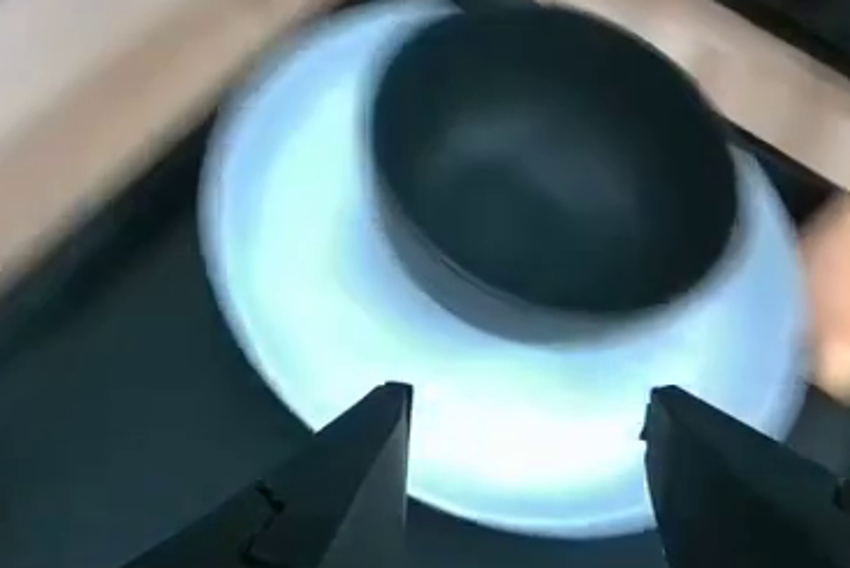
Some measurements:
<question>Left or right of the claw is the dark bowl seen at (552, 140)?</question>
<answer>right</answer>
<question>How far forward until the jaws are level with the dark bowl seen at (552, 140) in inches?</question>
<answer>9.2</answer>
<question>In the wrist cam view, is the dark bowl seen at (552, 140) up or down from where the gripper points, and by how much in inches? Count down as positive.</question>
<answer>-0.3</answer>
